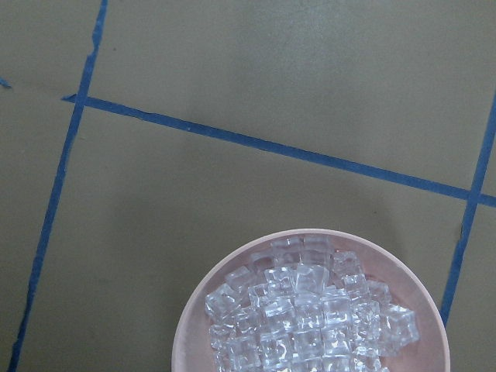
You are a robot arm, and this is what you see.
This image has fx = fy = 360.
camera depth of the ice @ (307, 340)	11.7 inches.
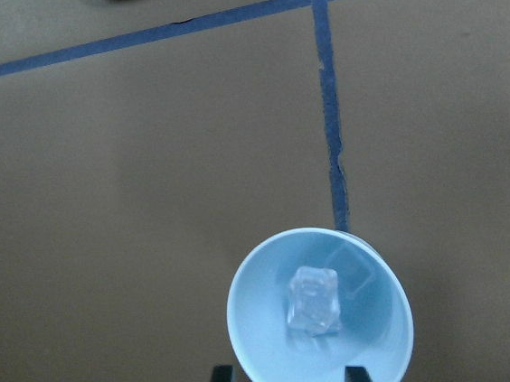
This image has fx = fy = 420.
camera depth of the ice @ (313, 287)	9.5 inches.
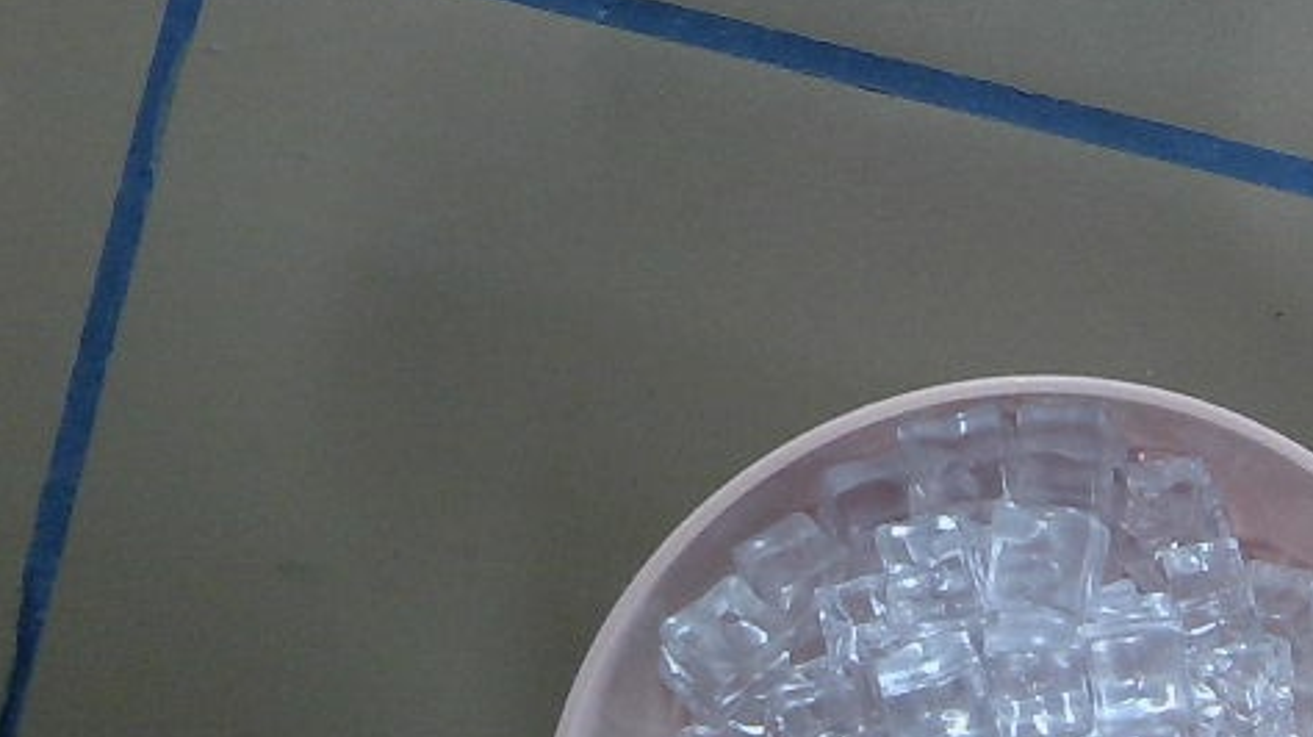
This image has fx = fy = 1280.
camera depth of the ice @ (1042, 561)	11.5 inches.
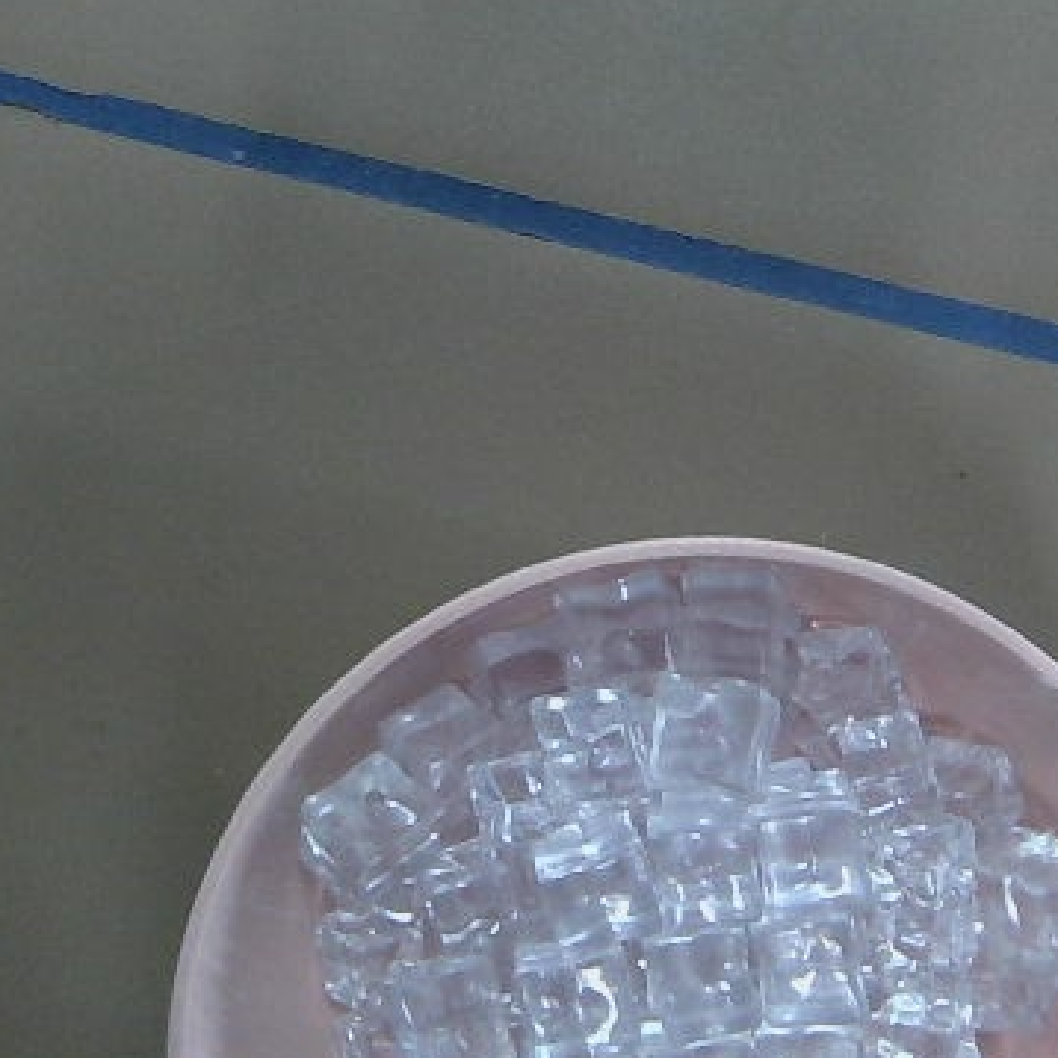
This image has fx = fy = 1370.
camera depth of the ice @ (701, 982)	11.5 inches.
